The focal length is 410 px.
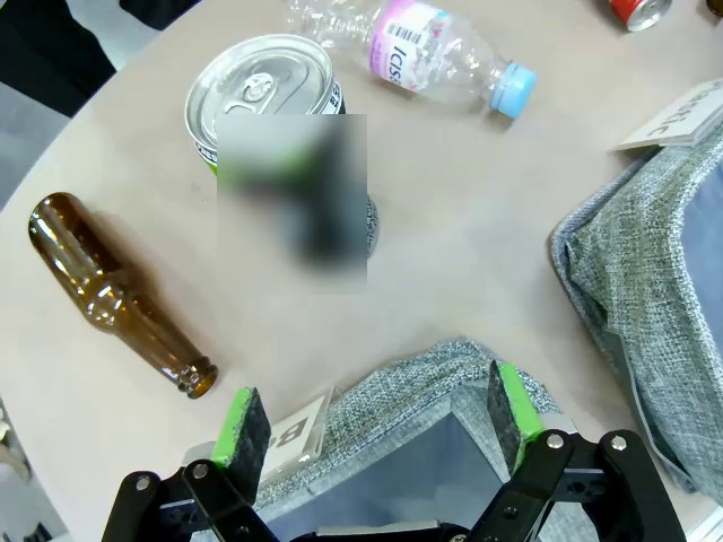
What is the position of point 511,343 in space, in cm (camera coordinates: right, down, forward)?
(8.8, 3.9, 23.0)

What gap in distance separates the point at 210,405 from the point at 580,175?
0.285 metres

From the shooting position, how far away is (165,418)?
0.257 m

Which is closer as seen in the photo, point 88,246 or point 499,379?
point 499,379

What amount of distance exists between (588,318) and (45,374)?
423 mm

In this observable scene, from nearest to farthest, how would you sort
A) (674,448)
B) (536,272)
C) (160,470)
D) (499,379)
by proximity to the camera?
(499,379) → (674,448) → (536,272) → (160,470)

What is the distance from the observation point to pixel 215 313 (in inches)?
10.15

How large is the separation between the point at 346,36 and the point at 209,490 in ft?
0.864

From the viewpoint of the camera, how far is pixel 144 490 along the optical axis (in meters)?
0.082

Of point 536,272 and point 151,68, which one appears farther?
point 151,68

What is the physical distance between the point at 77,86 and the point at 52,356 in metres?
0.592

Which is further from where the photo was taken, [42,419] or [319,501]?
[42,419]

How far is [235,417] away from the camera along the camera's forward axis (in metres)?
0.117

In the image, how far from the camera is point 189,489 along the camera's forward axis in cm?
8.7

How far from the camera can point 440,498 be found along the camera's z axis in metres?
0.226

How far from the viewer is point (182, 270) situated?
0.867ft

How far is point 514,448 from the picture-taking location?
0.333 feet

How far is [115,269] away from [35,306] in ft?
0.465

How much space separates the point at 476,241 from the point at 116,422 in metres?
0.291

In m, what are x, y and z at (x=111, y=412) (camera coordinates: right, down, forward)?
(-0.194, 0.105, 0.265)

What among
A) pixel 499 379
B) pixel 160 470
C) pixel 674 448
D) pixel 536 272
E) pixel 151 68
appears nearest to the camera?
pixel 499 379

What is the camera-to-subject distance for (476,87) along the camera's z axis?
0.717 feet

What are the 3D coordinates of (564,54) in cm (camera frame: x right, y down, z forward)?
(14.5, -15.9, 23.8)
